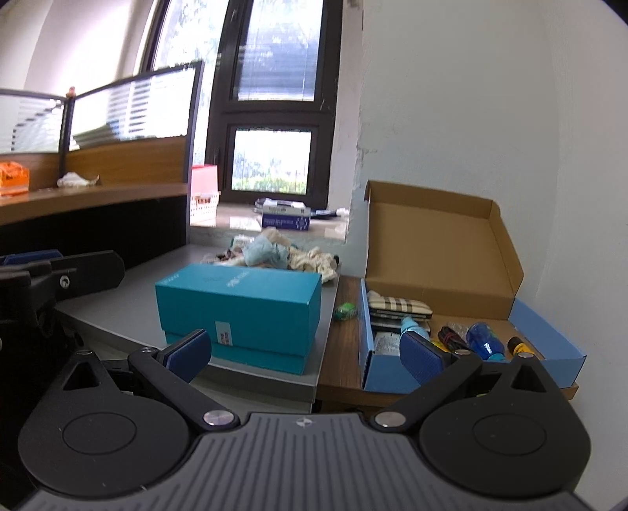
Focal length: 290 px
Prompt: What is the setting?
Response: It is an indoor, office-like corner with desks, a partition and a window.

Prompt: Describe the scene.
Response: A closed teal box sits on a grey desk, with a bundle of crumpled cloth behind it. To its right, an open blue cardboard box holds a checked pouch, bottles and other small items. A dark-framed window and a desk partition are in the background, and a black gripper is in the foreground.

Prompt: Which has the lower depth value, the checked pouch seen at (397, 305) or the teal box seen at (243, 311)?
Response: The teal box is closer to the camera.

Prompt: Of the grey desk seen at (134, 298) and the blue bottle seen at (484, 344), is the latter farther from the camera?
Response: No.

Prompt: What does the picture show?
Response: A black robot gripper faces a closed teal box and an open blue box full of small items, near a window.

